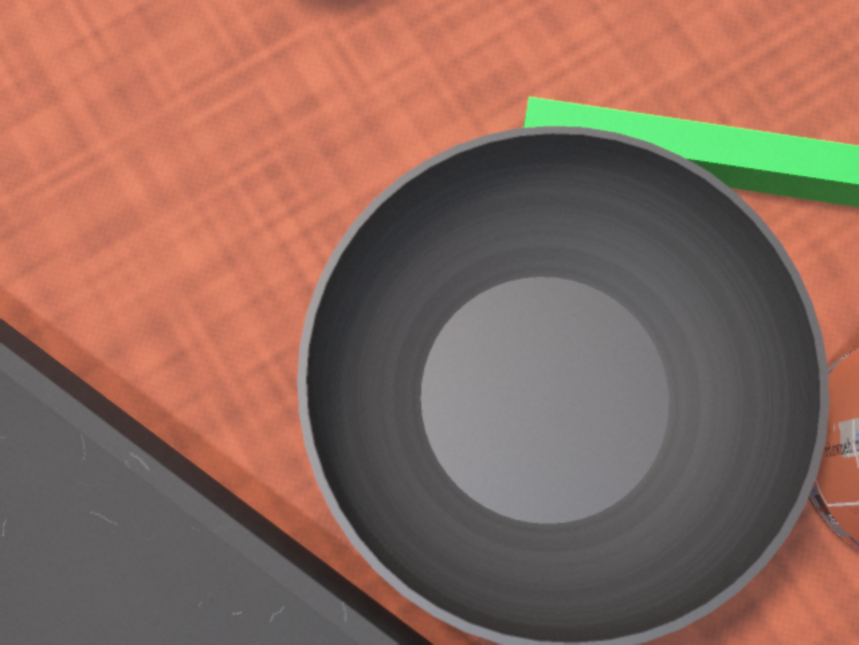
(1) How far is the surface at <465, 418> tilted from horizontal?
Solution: About 0 deg.
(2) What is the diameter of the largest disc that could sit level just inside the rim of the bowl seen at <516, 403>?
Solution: About 12.8cm.
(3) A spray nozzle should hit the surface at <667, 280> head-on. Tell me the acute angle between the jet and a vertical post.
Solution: About 41 deg.
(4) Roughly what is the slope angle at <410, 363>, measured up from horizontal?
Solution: About 34 deg.
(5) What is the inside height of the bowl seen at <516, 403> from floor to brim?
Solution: About 4.3cm.
